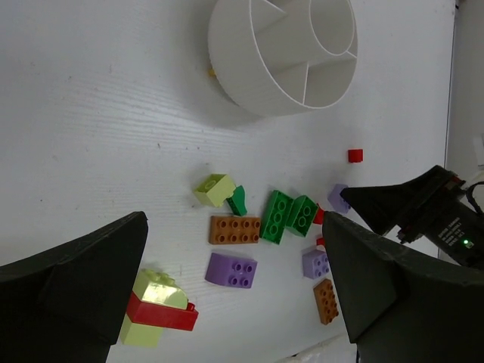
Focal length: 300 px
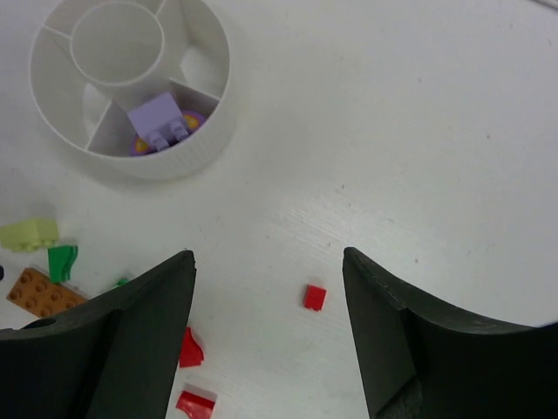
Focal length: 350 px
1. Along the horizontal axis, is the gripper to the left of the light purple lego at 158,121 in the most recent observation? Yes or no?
no
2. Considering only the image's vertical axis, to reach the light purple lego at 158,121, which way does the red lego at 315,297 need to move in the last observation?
up
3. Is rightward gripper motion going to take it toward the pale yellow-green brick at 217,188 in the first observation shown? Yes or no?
no
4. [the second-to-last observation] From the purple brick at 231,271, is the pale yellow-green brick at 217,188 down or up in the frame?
up
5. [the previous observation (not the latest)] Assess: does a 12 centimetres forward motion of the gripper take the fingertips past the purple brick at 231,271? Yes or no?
yes
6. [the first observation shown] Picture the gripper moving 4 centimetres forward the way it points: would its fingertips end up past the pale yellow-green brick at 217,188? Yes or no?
no
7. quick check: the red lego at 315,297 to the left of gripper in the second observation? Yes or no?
no
